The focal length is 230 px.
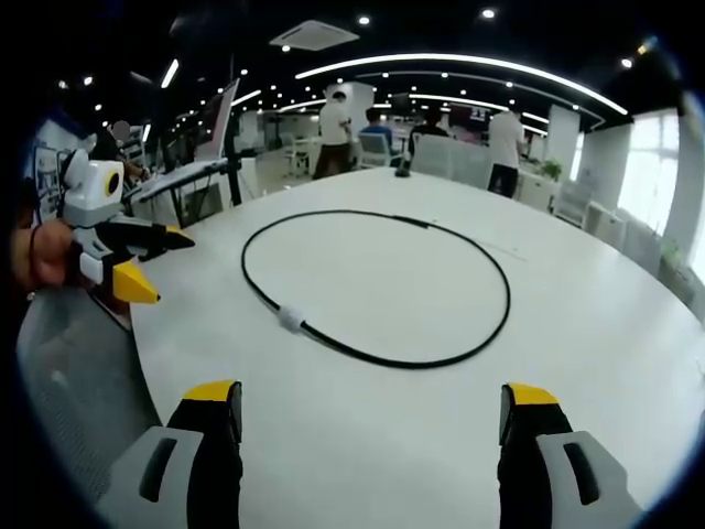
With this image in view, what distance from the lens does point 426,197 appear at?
2.262ft

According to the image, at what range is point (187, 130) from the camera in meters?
3.184

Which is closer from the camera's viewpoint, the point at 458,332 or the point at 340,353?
the point at 340,353

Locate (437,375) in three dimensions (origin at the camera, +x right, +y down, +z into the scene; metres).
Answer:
(0.073, 0.098, 0.206)

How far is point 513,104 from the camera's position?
3.563m

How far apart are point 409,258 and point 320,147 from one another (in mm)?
4036

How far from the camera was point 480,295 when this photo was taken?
30.7 cm

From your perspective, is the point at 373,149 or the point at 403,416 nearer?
the point at 403,416

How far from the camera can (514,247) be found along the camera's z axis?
445 mm

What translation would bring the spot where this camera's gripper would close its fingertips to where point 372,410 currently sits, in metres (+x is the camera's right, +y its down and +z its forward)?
(0.004, 0.054, 0.051)

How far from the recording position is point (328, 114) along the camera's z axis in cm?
301.3

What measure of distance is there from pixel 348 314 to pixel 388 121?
160.99 inches

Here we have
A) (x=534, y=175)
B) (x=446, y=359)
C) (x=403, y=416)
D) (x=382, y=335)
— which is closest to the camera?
(x=403, y=416)

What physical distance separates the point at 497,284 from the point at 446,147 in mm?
1005

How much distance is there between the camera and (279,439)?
0.482ft

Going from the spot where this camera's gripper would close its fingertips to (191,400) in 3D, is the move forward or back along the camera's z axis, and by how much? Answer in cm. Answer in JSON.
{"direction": "back", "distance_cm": 6.6}

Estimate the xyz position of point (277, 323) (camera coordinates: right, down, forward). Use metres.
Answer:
(-0.099, 0.056, 0.254)

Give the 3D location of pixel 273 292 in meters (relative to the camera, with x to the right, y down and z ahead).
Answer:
(-0.120, 0.024, 0.298)

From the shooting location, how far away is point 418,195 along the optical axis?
2.306ft

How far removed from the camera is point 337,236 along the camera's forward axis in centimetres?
43.9

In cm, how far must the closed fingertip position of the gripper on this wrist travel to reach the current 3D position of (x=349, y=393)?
7.9

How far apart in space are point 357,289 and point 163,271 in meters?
0.373

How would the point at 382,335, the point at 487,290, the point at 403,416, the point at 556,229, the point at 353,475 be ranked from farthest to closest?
the point at 556,229
the point at 487,290
the point at 382,335
the point at 403,416
the point at 353,475

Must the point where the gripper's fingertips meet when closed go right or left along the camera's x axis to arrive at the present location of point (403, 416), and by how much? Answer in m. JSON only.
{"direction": "right", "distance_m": 0.031}

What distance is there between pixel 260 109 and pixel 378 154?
13.312 feet

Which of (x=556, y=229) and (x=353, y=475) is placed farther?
(x=556, y=229)

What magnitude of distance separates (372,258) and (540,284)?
30.9 centimetres
